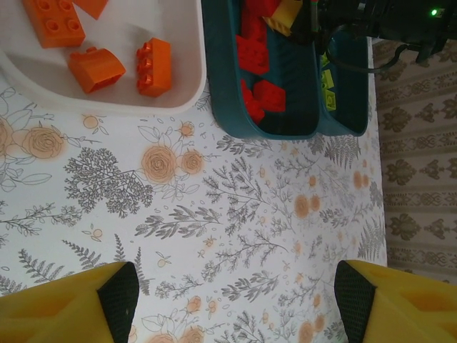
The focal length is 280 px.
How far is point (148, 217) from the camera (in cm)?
28.6
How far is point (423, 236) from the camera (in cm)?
67.4
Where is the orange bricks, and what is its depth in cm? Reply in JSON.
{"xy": [93, 67], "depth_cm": 23.3}
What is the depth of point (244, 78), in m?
0.391
